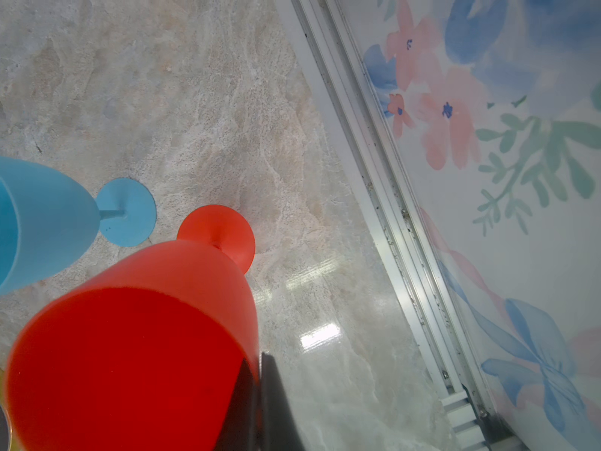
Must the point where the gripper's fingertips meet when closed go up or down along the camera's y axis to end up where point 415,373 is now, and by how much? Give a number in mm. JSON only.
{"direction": "down", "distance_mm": 114}

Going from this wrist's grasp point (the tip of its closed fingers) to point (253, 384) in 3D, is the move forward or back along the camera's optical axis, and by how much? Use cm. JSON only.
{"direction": "back", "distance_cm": 1.9}

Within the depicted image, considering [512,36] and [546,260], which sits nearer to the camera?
[512,36]

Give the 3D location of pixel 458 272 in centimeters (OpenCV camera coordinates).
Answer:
(17.6, 5.0, 31.9)

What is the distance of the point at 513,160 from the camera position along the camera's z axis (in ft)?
0.646

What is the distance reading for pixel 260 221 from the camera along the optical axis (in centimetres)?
28.9

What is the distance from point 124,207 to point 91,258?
0.241 ft

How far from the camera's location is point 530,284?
0.754ft

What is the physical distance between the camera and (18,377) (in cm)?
6.9

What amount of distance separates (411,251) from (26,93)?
493 millimetres

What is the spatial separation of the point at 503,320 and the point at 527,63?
0.713ft

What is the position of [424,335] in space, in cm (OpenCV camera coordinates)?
(14.8, 12.5, 33.7)

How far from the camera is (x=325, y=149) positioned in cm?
29.1

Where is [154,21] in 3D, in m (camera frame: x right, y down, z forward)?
(-0.161, -0.211, 0.257)

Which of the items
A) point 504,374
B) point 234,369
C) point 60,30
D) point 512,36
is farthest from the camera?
point 504,374

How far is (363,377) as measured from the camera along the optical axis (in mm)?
320

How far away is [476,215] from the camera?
0.252 m

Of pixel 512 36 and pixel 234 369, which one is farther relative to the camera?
pixel 512 36

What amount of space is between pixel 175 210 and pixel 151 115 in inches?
4.11

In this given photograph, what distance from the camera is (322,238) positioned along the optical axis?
11.79 inches

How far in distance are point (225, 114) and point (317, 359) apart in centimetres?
28.9

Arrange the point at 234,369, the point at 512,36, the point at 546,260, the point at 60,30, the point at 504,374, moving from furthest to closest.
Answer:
the point at 504,374, the point at 60,30, the point at 546,260, the point at 512,36, the point at 234,369

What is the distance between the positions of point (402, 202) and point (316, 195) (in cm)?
11.9

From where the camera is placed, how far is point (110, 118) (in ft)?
0.849

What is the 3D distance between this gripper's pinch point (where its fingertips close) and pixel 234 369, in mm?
37

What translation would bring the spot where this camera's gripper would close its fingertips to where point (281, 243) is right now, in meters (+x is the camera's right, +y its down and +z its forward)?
(-0.009, -0.031, 0.200)

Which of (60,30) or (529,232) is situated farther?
(60,30)
